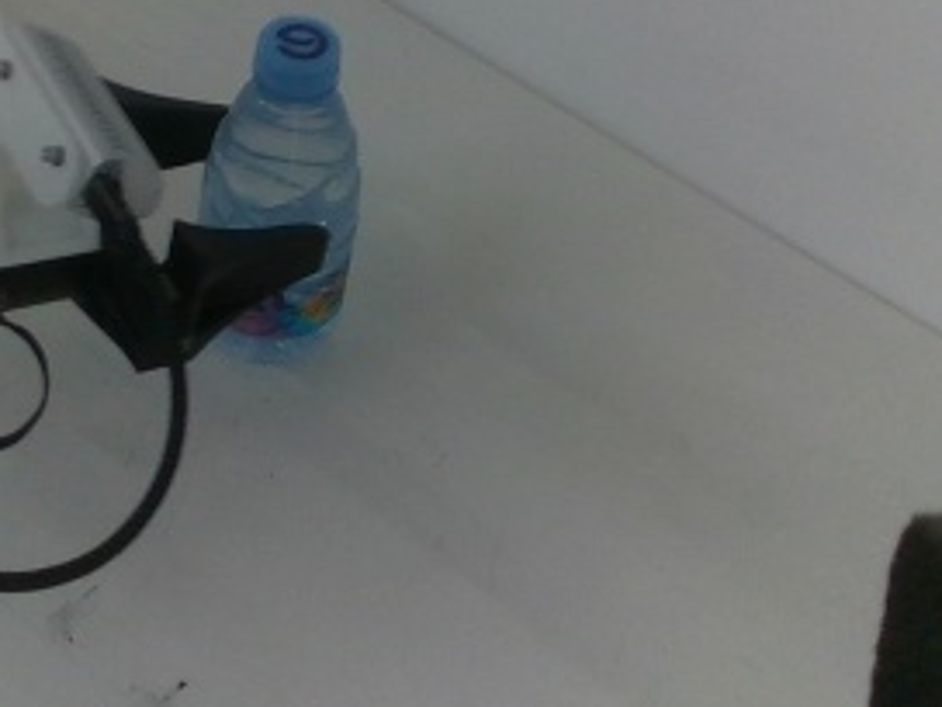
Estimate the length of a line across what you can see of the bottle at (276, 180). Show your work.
True size ≈ 6.1 cm
Opposite edges: (202, 174), (360, 188)
Size in pixels = sqrt((360 - 202)^2 + (188 - 174)^2) = 159 px
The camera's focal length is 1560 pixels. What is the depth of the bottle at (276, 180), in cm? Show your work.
Distance from the camera = focal length * true size / size in pixels = 1560 * 6.1 / 159 = 59.8 cm
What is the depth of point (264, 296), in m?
0.57
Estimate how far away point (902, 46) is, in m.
0.65
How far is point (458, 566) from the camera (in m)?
0.64
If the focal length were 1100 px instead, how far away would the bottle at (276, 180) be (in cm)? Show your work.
Distance from the camera = focal length * true size / size in pixels = 1100 * 6.1 / 159 = 42.2 cm
